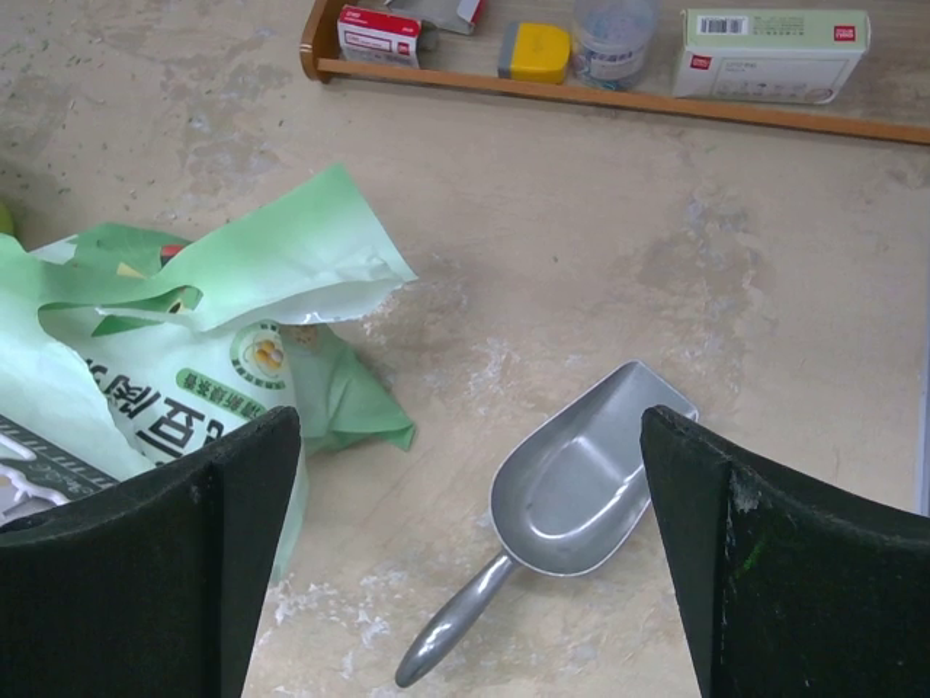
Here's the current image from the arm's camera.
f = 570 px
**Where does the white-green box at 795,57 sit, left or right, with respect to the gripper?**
right

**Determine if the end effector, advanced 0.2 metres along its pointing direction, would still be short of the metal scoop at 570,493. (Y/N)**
N

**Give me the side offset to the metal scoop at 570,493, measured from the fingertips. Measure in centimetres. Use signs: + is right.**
6.2

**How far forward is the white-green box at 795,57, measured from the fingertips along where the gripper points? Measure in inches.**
12.0

